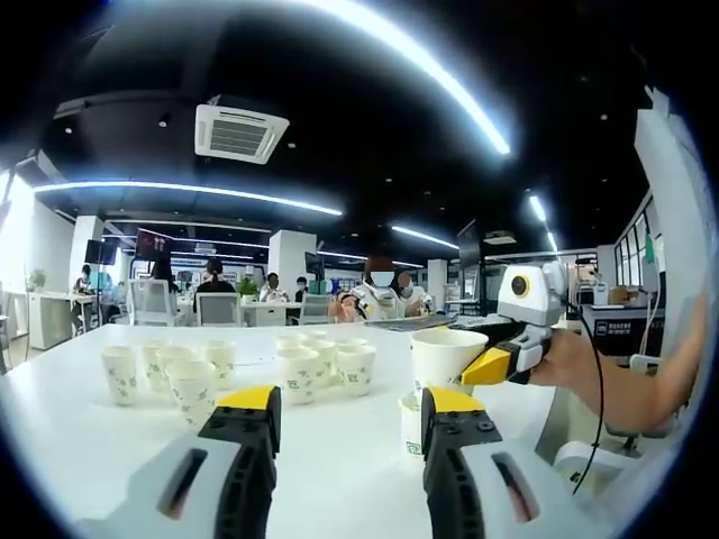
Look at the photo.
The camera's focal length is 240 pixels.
Q1. Verify: the point at column 193, row 268 has smaller depth from the camera than the point at column 244, row 332. Return a boolean.
A1. False

Q2. closer to camera: the point at column 510, row 144 or the point at column 306, row 243?
A2. The point at column 510, row 144.

Q3. How far is the point at column 269, row 228 from where the picture was taken? Report lengths in metres.
A3. Around 5.51 meters.

Q4. What distance is the point at column 247, row 250 from the camera at? Report lengths in metres.
A4. Around 5.75 meters.

Q5. Depth of the point at column 498, row 183 from the viewer? Report lengths in metres.
A5. Around 3.03 meters.

